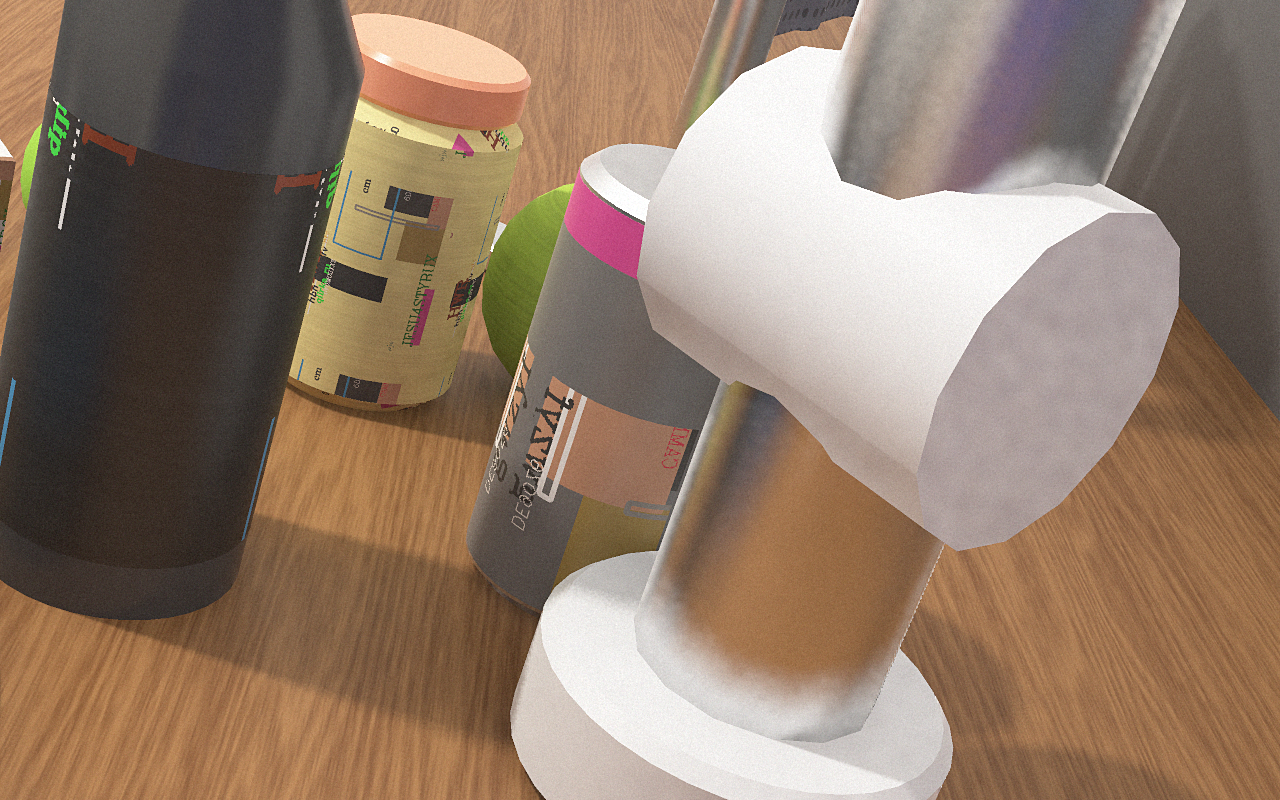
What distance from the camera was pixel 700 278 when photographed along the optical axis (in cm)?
38.5

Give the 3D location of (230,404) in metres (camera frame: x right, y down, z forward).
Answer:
(-0.095, 0.001, 0.416)

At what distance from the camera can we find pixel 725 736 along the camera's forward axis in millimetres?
402

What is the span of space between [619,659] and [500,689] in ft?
0.163

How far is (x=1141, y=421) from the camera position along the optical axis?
2.588 ft

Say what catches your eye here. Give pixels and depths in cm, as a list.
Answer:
- jar (410,215): 53.5 cm

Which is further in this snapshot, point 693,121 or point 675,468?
point 693,121

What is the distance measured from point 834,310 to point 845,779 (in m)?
0.112

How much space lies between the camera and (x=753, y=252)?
0.373 m

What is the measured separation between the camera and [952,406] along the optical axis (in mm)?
346

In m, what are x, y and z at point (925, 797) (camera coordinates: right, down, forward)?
(0.066, 0.091, 0.411)

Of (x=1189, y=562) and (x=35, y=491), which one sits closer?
(x=35, y=491)

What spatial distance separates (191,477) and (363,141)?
145 millimetres

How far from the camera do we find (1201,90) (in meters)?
1.041

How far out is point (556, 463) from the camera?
0.470 m

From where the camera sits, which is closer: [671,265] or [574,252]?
[671,265]

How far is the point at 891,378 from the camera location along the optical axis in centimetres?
34.9

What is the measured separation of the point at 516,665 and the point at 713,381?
90mm
